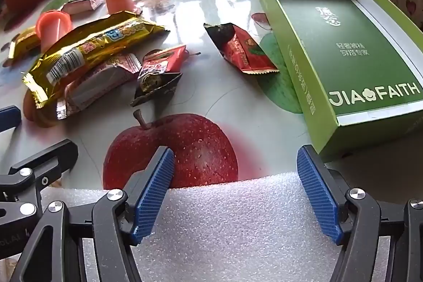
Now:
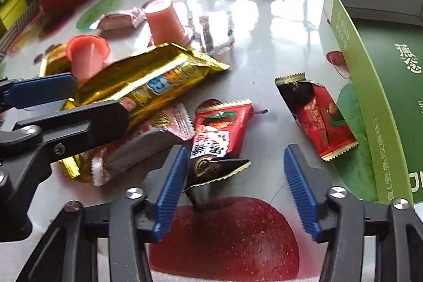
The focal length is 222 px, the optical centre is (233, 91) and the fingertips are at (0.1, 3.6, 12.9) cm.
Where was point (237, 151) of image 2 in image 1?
[173, 70]
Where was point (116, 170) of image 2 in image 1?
[78, 107]
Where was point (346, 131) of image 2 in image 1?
[266, 60]
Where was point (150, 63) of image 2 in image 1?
[106, 24]
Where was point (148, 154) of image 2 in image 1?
[105, 90]
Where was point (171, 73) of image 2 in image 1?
[124, 27]
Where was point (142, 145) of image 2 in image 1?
[100, 82]
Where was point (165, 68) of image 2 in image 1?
[119, 24]
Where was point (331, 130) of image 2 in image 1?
[251, 56]
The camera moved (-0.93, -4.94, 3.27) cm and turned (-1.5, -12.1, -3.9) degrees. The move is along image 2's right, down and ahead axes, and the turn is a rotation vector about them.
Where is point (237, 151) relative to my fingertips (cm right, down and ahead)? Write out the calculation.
Same point in image 1: (173, 70)
Lens distortion: small
Corrected for the turn = (173, 70) rotated by (1.5, 12.1, 3.9) degrees = (223, 63)
Disparity in y = 63 - 151 = -88 px
Pixels from centre = 63 - 91 = -28 px
Depth = (focal length × move down - pixels from centre × move ahead) / disparity = (222 × (-4.94) - (-28) × 3.27) / (-88) = (-1096.68 - (-91.56)) / (-88) = -1005.12 / (-88) = 11.4 cm
Right of the camera = (x - centre x) × depth / focal length = (237 - 233) × 11.4 / 222 = 0.2 cm
Down from the camera = (y - centre y) × depth / focal length = (151 - 91) × 11.4 / 222 = 3.1 cm
Offset = (right, down, depth) - fingertips = (0.2, 3.1, 11.4) - (0.1, 3.6, 12.9) = (0.1, -0.5, -1.5) cm
If I closed now, would that point be between the fingertips? yes
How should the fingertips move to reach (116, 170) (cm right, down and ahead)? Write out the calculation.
Same point in image 1: (78, 107)
Lens distortion: too large to triangulate
Estimated depth ≈ 12.0 cm
Right of the camera ≈ -7.4 cm
Down from the camera ≈ 5.0 cm
Offset = (right, down, depth) - fingertips = (-7.4, 5.0, 12.0) - (0.1, 3.6, 12.9) = (-7.5, 1.4, -0.9) cm
If I closed now, would that point be between the fingertips? no
